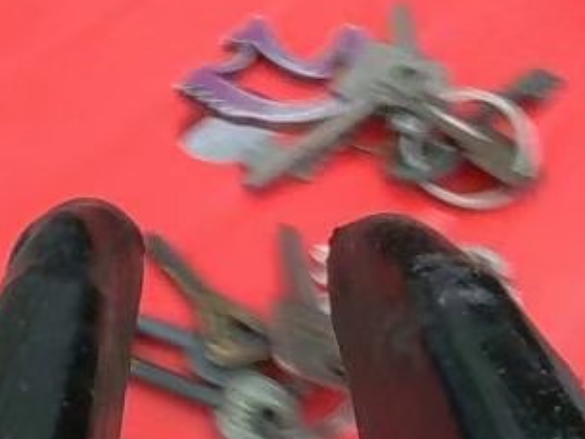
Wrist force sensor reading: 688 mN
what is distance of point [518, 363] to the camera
About 0.065m

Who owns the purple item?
The photo can't show who owns it.

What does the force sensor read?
The wrist force sensor reads 688 mN.

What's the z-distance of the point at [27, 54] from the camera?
About 0.253m

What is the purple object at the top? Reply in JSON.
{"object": "purple keychain"}

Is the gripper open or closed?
The gripper is open.

